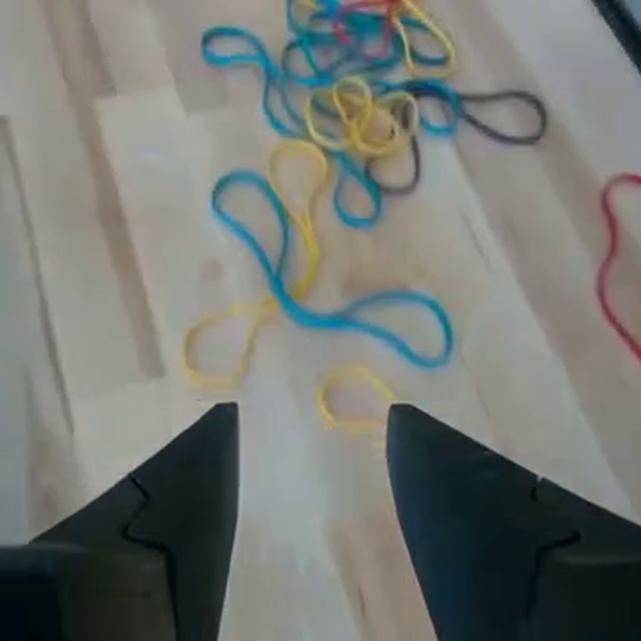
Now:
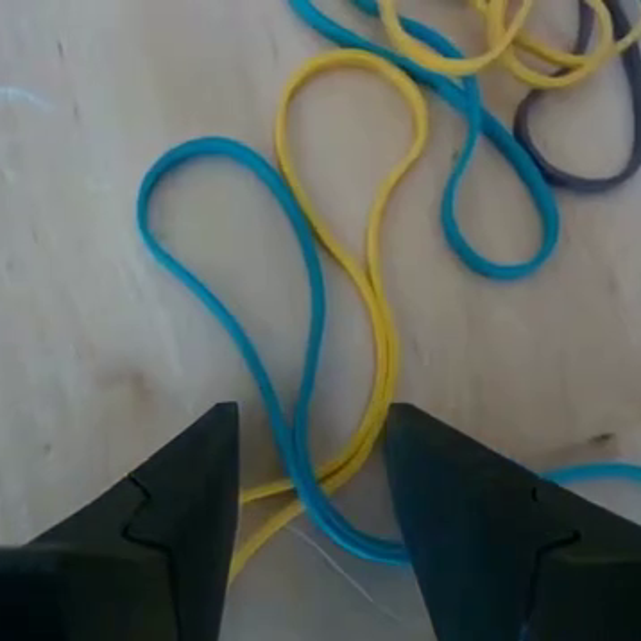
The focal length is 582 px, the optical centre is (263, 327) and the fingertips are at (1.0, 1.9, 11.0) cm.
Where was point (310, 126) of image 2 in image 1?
[280, 169]
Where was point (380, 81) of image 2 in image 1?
[308, 152]
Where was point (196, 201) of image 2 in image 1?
[234, 196]
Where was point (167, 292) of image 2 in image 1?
[225, 232]
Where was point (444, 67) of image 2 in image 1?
[333, 146]
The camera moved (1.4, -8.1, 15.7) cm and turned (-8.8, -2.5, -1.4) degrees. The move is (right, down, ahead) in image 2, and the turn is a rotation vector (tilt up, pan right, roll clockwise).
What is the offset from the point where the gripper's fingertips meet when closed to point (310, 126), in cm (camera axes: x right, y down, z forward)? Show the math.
In image 1: (280, 169)
Lens distortion: too large to triangulate
Depth ≈ 12.0 cm
Right of the camera = (x - centre x) × depth / focal length = (310 - 263) × 12.0 / 582 = 1.0 cm
Down from the camera = (y - centre y) × depth / focal length = (126 - 327) × 12.0 / 582 = -4.1 cm
Offset = (right, down, depth) - fingertips = (1.0, -4.1, 12.0) - (1.0, 1.9, 11.0) = (0.0, -6.0, 1.0) cm
If I closed now, would that point be between the fingertips? no
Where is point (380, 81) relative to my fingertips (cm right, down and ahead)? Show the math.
In image 1: (308, 152)
Lens distortion: small
Without the rotation = (308, 152) rotated by (8.8, 2.5, 1.4) degrees = (343, 49)
Shift in x = 343 - 380 = -37 px
Pixels from centre = 343 - 263 = 80 px
Depth = (focal length × move right - pixels from centre × move ahead) / shift = (582 × 1.4 - 80 × 15.7) / (-37) = (814.8 - 1256) / (-37) = -441.2 / (-37) = 11.9 cm
Right of the camera = (x - centre x) × depth / focal length = (380 - 263) × 11.9 / 582 = 2.4 cm
Down from the camera = (y - centre y) × depth / focal length = (81 - 327) × 11.9 / 582 = -5.0 cm
Offset = (right, down, depth) - fingertips = (2.4, -5.0, 11.9) - (1.0, 1.9, 11.0) = (1.4, -6.9, 0.9) cm
If I closed now, would that point be between the fingertips? no
